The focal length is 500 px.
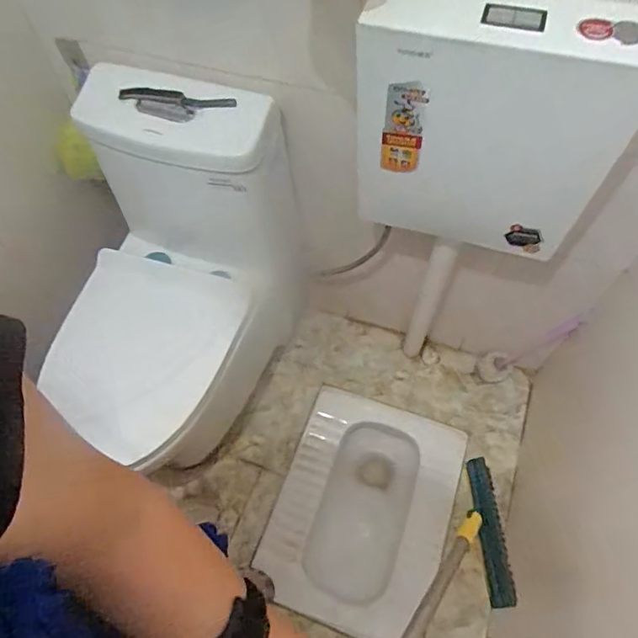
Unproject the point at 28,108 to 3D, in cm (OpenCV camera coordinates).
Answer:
(-59.0, -42.8, 100.6)

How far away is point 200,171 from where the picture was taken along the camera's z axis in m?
0.864

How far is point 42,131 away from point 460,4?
2.872ft

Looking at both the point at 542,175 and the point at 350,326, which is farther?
the point at 350,326

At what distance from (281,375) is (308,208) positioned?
0.532 metres

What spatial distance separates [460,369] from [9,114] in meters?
1.208

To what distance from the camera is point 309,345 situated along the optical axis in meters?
1.387

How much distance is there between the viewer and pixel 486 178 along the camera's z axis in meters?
0.744

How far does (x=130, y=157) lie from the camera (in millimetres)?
876

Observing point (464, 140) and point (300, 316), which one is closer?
point (464, 140)

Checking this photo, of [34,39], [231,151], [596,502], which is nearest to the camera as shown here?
[231,151]

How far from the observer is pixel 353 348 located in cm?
139.1

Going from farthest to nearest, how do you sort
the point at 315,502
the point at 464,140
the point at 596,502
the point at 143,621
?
1. the point at 315,502
2. the point at 596,502
3. the point at 464,140
4. the point at 143,621

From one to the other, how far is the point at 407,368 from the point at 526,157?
75.4 cm

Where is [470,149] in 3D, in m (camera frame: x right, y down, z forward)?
(0.218, -0.243, 0.711)

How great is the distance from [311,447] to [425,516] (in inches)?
12.88

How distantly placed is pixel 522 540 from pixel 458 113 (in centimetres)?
95.1

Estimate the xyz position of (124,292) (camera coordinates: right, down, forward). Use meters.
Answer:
(-0.401, -0.055, 1.020)

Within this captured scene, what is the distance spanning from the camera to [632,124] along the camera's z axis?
0.609 meters

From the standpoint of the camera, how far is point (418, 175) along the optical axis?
770 millimetres

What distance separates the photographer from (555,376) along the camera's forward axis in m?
1.220

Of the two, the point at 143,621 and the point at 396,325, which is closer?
the point at 143,621

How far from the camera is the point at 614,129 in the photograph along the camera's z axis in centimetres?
62.3
